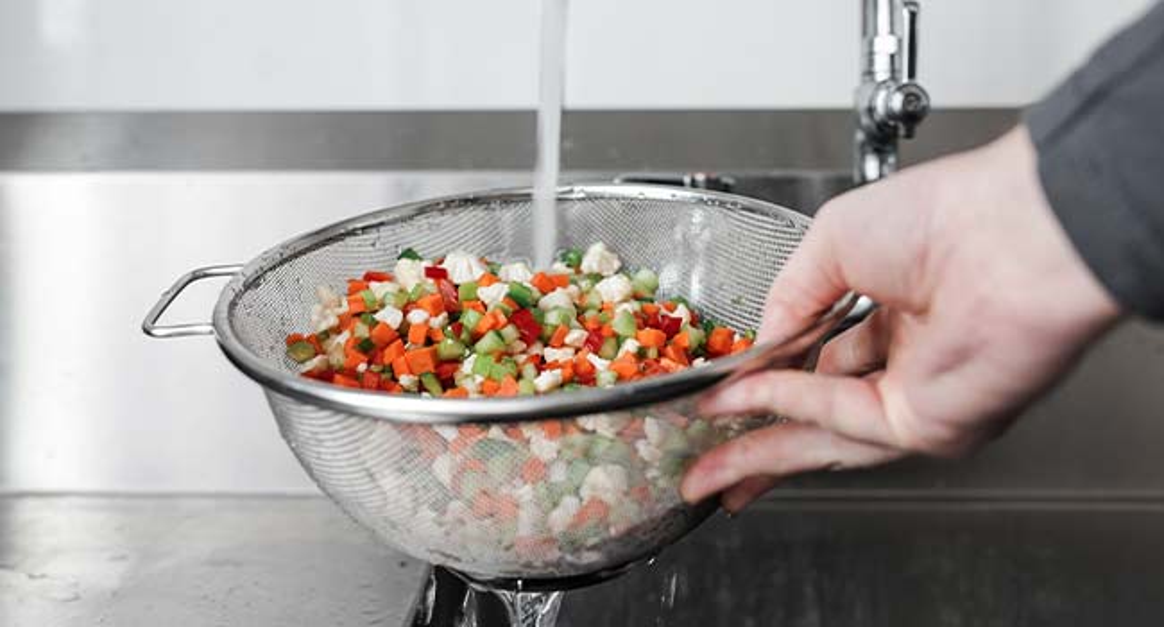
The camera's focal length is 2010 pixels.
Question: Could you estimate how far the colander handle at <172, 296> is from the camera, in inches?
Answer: around 34.7 inches

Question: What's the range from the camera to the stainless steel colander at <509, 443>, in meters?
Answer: around 0.765 meters

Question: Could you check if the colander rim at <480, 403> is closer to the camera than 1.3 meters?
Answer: yes

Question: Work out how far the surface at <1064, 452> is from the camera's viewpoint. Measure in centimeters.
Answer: around 114.6 centimeters

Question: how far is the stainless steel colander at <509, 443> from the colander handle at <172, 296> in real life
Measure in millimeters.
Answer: around 200 millimeters

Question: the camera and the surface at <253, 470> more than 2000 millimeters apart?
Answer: no

